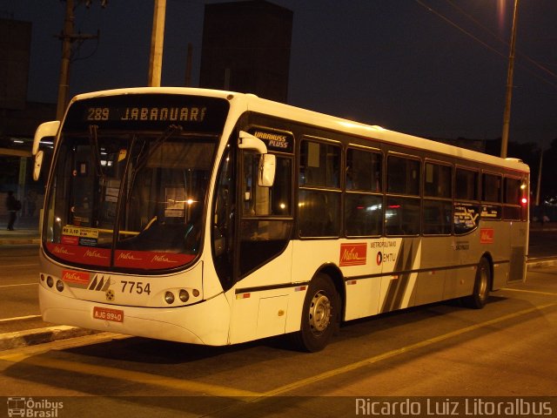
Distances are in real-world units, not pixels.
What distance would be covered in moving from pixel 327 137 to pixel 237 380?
136 inches

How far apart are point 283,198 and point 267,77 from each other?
52.9m

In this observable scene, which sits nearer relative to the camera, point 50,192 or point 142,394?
point 142,394

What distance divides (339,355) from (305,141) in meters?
2.69

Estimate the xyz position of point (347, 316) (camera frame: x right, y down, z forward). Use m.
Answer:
(0.92, 1.44, 10.07)

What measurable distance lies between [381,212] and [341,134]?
1.57 meters

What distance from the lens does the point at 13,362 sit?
26.3 feet

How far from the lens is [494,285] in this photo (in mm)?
15328

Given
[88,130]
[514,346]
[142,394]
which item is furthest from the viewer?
[514,346]

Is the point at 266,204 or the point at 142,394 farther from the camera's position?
the point at 266,204

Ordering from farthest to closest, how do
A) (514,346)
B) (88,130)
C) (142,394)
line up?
1. (514,346)
2. (88,130)
3. (142,394)

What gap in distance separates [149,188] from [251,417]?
2.73 metres

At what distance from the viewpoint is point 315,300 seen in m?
9.38

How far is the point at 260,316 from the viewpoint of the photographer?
8.28 metres

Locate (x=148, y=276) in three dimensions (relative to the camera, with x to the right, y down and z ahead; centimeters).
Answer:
(-132, 69, 766)

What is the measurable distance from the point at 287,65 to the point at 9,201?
3766 centimetres

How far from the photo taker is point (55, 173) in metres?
8.53

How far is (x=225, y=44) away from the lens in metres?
62.0

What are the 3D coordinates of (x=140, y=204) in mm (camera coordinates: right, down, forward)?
(-1450, -50, 7918)

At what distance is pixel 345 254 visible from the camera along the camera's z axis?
393 inches

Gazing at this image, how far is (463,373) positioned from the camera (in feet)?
28.5

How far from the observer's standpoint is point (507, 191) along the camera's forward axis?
15992 millimetres

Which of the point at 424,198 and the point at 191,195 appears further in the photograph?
the point at 424,198
